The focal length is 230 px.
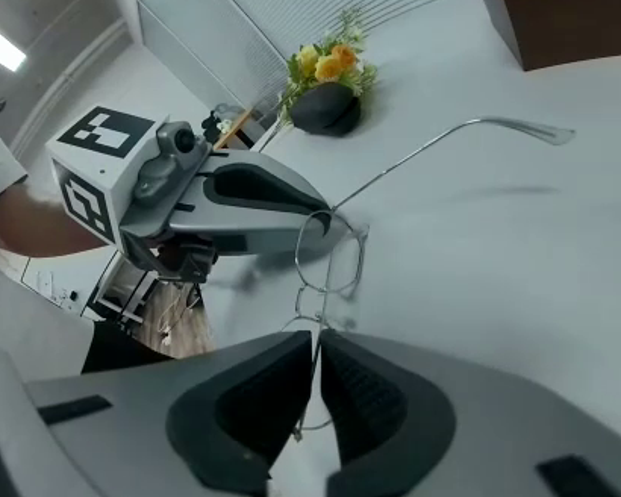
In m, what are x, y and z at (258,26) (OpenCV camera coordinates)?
(-0.321, -1.290, 0.970)

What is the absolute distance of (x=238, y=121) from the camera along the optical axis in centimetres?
169.7

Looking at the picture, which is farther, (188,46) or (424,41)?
(188,46)

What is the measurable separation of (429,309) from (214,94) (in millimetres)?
3048

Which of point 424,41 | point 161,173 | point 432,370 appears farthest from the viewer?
point 424,41

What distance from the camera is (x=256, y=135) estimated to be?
2.37 m

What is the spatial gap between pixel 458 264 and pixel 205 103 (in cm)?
363.0

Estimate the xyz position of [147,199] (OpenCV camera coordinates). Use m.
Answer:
(-0.107, -0.030, 0.130)

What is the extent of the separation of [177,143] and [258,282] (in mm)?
148

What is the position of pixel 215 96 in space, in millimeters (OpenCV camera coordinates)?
(-1140, -1769, 2246)

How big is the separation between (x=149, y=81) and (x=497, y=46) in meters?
3.85

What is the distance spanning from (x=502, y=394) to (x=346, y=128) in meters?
0.31

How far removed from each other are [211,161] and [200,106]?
3.51 metres

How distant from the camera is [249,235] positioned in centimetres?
14.6

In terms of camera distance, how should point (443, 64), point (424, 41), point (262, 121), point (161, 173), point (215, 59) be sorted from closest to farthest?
1. point (161, 173)
2. point (443, 64)
3. point (424, 41)
4. point (215, 59)
5. point (262, 121)

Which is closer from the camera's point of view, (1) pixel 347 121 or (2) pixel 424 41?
(1) pixel 347 121

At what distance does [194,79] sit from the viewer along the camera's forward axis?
2146 millimetres

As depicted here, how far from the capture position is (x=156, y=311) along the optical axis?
312.1cm

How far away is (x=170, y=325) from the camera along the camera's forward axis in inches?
102.00

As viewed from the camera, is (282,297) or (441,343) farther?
(282,297)

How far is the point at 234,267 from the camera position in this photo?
284mm

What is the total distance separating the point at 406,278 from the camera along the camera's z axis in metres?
0.13

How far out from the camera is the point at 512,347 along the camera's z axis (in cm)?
7.9
